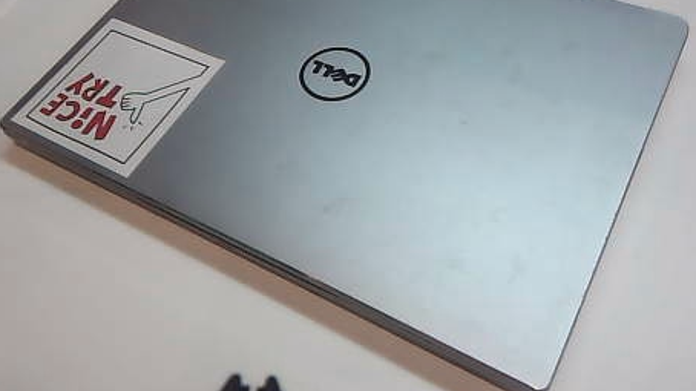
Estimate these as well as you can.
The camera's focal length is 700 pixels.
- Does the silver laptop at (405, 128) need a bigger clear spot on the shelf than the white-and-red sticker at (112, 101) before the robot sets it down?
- Yes
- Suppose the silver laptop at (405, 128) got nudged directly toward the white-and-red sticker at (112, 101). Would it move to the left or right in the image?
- Left
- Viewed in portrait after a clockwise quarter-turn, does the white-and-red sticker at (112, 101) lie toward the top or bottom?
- Top
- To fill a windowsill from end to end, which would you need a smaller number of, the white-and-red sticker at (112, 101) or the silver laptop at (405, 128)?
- The silver laptop
